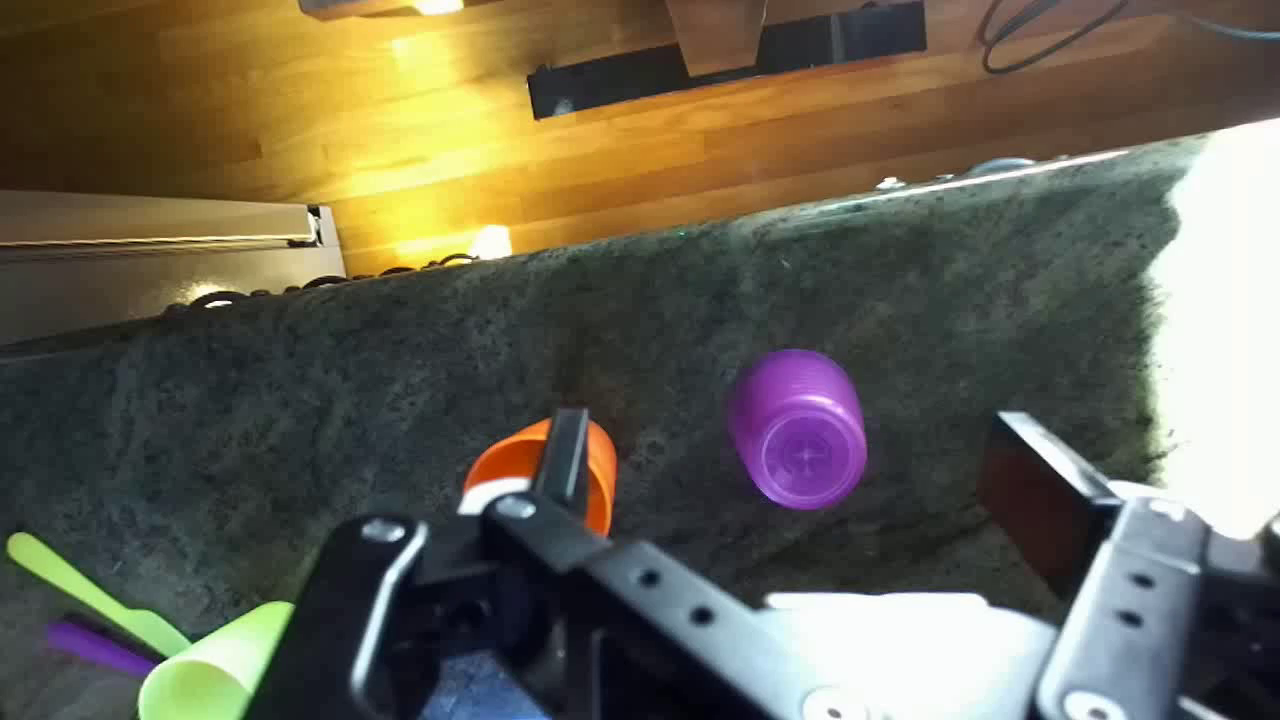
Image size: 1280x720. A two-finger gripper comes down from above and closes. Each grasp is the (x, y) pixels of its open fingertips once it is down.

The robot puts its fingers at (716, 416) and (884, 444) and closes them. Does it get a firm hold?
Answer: Yes

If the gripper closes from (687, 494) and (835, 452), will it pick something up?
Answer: No

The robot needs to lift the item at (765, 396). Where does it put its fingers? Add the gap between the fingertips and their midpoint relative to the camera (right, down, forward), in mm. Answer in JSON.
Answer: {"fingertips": [[723, 449], [874, 402]], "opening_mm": 80, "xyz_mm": [79, 32, 378]}

